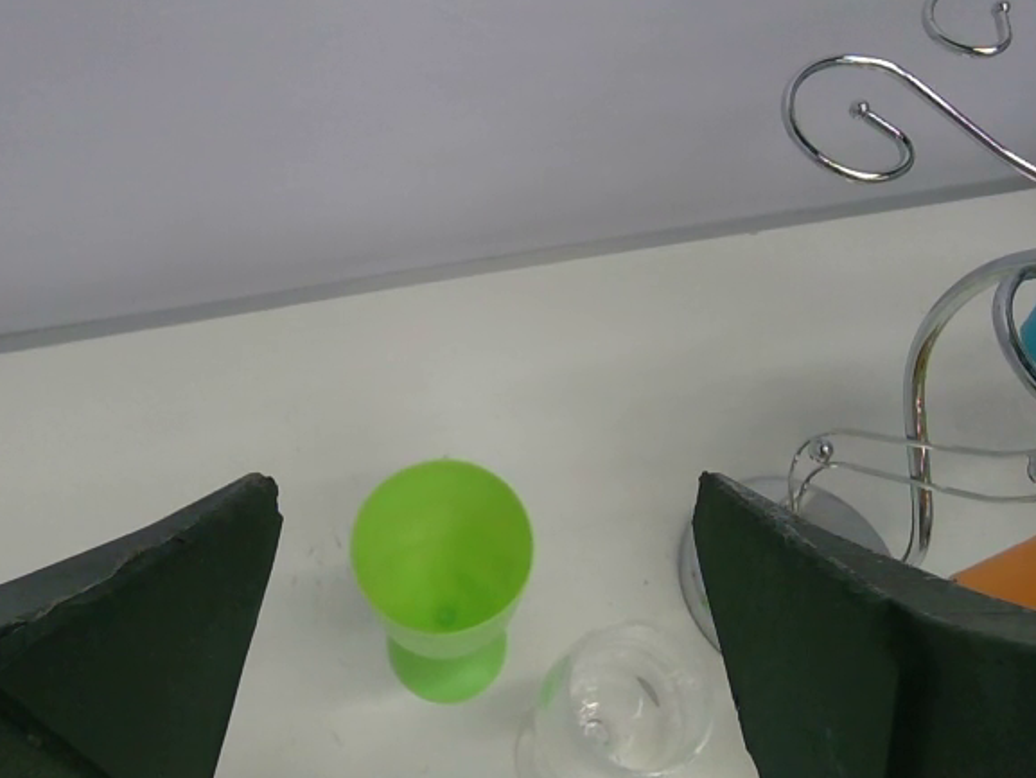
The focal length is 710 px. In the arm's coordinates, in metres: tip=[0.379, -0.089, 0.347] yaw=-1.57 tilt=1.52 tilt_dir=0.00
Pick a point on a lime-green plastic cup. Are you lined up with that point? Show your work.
Lime-green plastic cup: at (440, 539)
Going straight down, the gripper lands at: (462, 769)
Gap right in the image ≈ -0.017 m
Gap up in the image ≈ 0.095 m
Image right, in the arm's axes = (cos(yaw), sin(yaw)) = (cos(-1.57), sin(-1.57)) = (0.001, -1.000)
Image up, in the arm's axes = (-sin(yaw), cos(yaw)) = (1.000, 0.001)
Move = gap right * image right + gap up * image up = -0.017 * (0.001, -1.000) + 0.095 * (1.000, 0.001) = (0.095, 0.017) m
New position = tip + move = (0.379, -0.089) + (0.095, 0.017) = (0.474, -0.072) m
Length of the move = sqrt(0.095^2 + 0.017^2) = 0.097 m
Lined up (within 0.02 m)? 0.097 >= 0.02, so no
